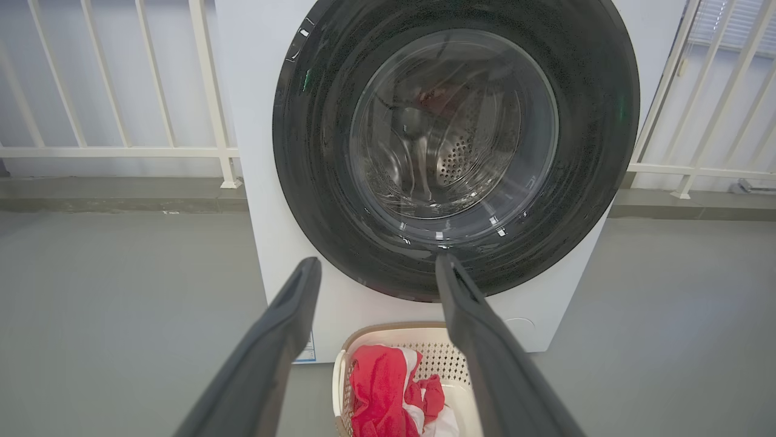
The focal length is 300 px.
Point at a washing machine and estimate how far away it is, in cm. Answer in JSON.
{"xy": [438, 116], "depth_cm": 41.6}
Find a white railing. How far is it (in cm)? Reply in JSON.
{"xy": [227, 152], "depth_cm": 106.3}
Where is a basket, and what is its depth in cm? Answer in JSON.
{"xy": [424, 337], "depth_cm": 55.1}
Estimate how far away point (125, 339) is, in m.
0.613
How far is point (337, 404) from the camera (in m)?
0.396
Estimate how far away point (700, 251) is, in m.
1.025
